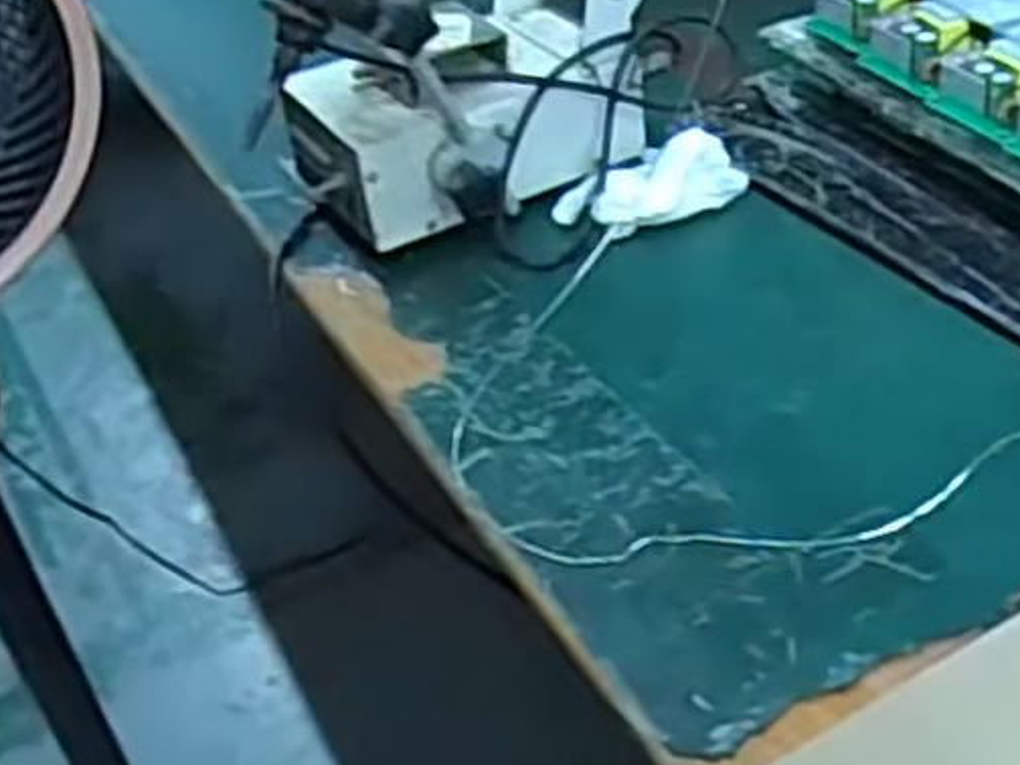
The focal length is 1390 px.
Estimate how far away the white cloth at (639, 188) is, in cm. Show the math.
Endpoints: (555, 223), (723, 141)
True span ≈ 10.4 cm
Span in pixels = √((723 - 555)² + (223 - 141)²) = 187 px
Depth = focal length × true span / span in pixels = 1390 × 10.4 / 187 = 77.3 cm
